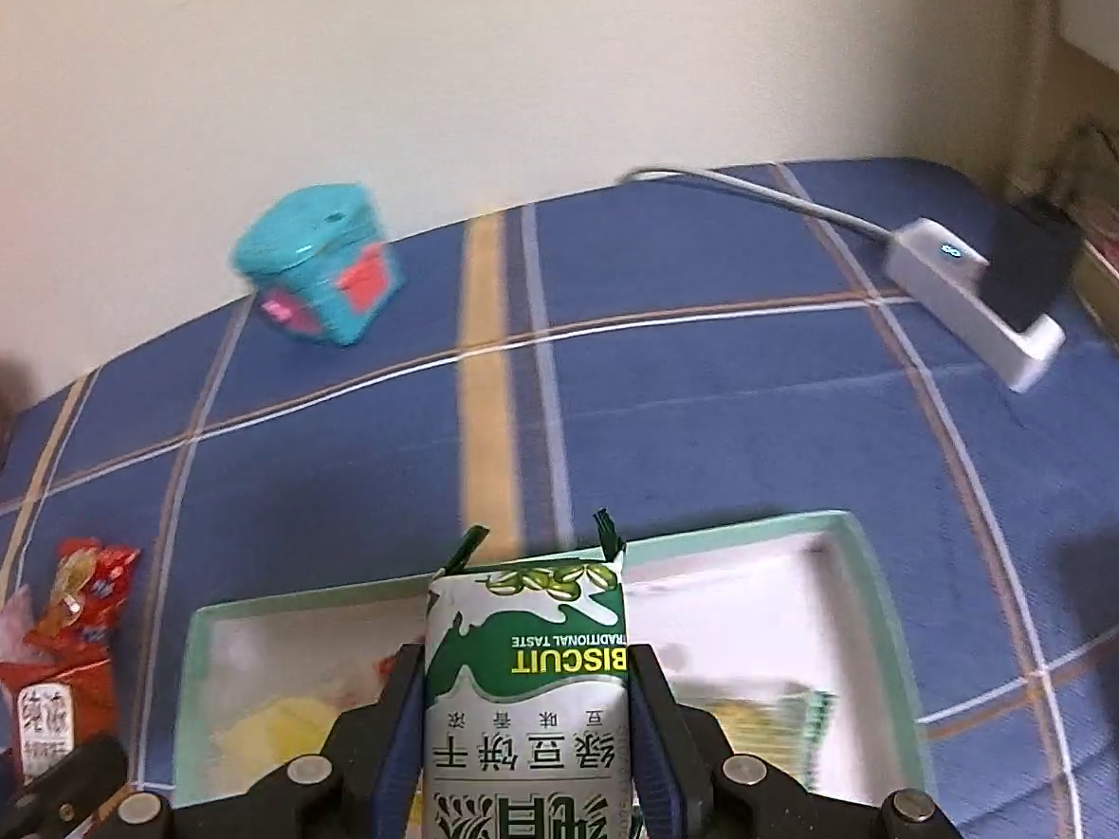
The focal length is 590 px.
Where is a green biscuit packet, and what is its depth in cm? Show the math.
Location: (526, 679)
Endpoints: (425, 692), (626, 692)
Size in pixels = 626 - 425 = 201 px
True size ≈ 3.7 cm
Distance = focal length × true size / size in pixels = 590 × 3.7 / 201 = 10.9 cm
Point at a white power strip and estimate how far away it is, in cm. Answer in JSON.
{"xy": [932, 264], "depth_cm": 24.9}
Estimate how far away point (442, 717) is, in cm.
10.1
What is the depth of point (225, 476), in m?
0.325
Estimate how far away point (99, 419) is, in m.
0.411
